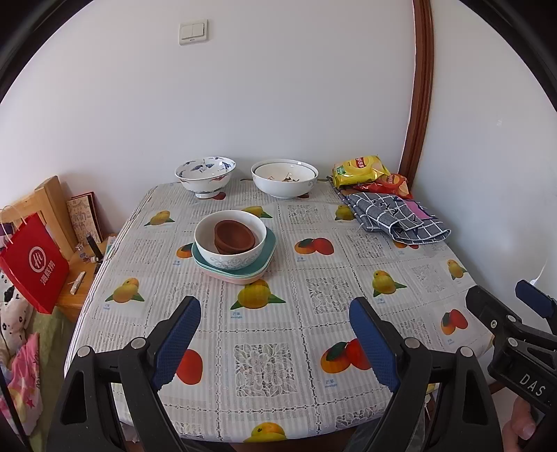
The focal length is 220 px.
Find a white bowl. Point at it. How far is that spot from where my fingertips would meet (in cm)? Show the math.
Where the fingertips would meet: pixel (274, 297), depth: about 13.1 cm
White bowl: pixel (204, 234), depth: about 36.0 cm
Ahead = object depth - fingertip depth = 36.0 - 13.1 = 22.9 cm
Right of the fingertips: about -12.4 cm
Down from the fingertips: about -4.8 cm
Distance = sqrt(ahead^2 + right^2 + down^2) = sqrt(22.9^2 + (-12.4)^2 + (-4.8)^2) = 26.5 cm
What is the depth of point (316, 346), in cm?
27.9
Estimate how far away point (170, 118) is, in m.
0.55
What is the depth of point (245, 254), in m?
0.32
